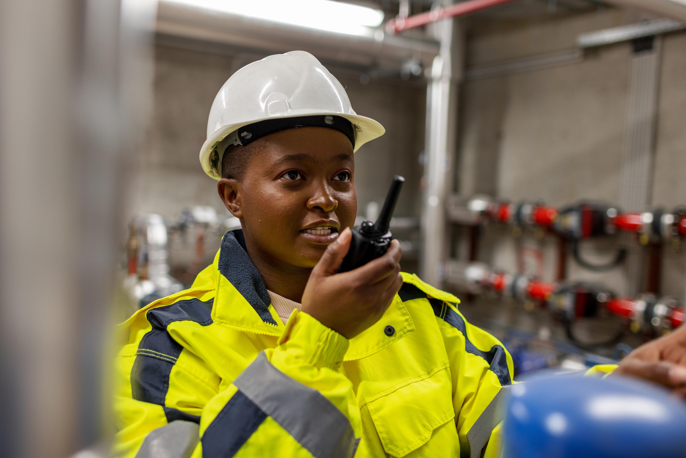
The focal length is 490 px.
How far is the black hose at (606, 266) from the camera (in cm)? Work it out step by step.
Endpoints: (571, 248), (625, 257)
Physical size ≈ 35.1 cm
Apparent size = √((625 − 571)² + (257 − 248)²) = 55 px
Depth = focal length × physical size ÷ apparent size = 490 × 35.1 ÷ 55 = 312.7 cm
